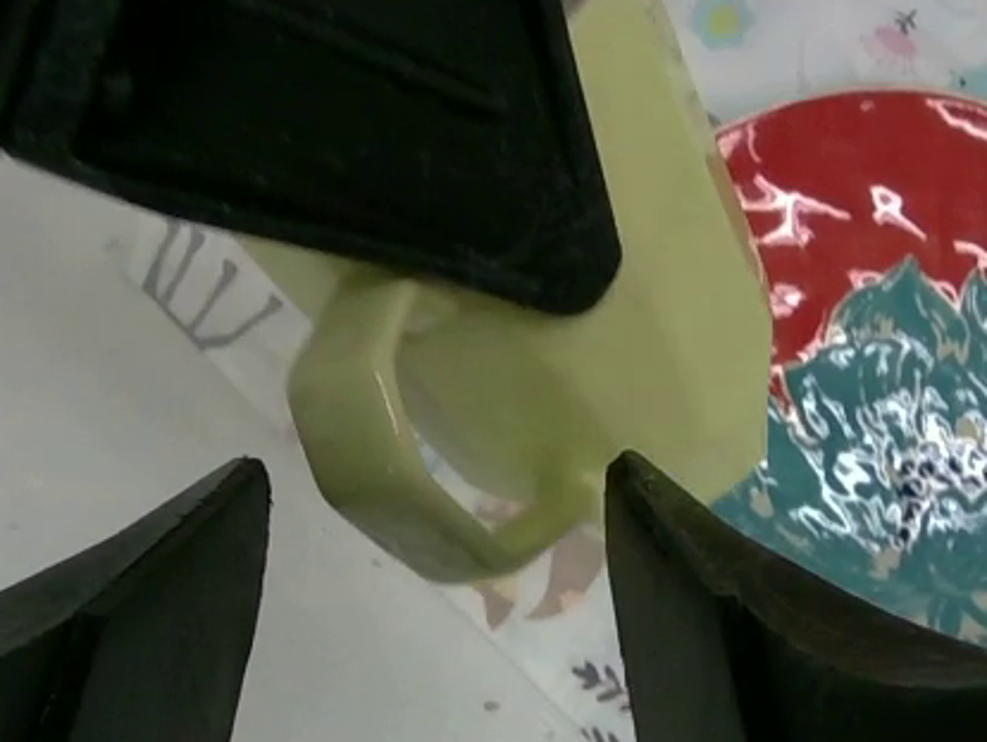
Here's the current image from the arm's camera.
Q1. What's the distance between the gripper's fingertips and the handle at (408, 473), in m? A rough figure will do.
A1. 0.03

